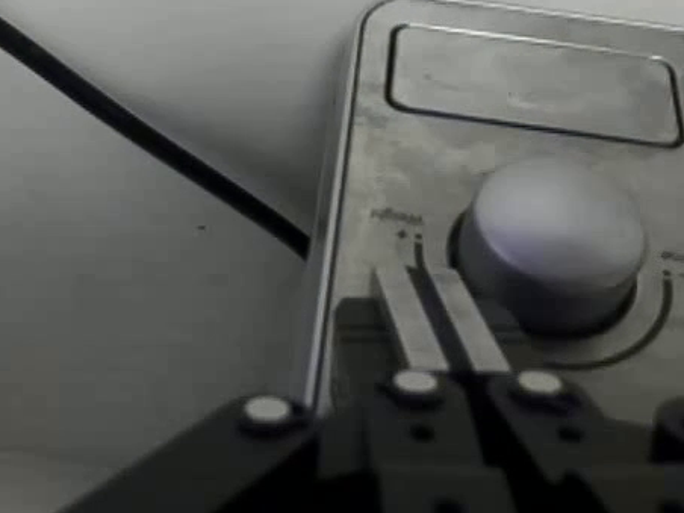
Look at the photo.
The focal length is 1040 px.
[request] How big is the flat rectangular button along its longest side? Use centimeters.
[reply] 6 cm
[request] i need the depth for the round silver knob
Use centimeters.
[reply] 18 cm
